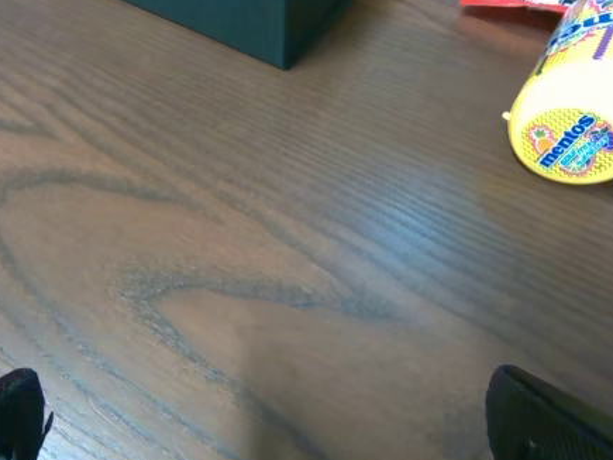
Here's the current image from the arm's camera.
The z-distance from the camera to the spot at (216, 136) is 233 millimetres.
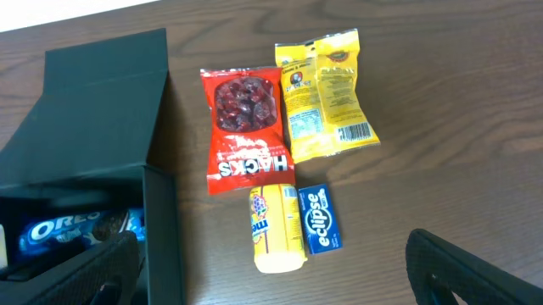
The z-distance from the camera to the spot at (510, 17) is 397 millimetres.
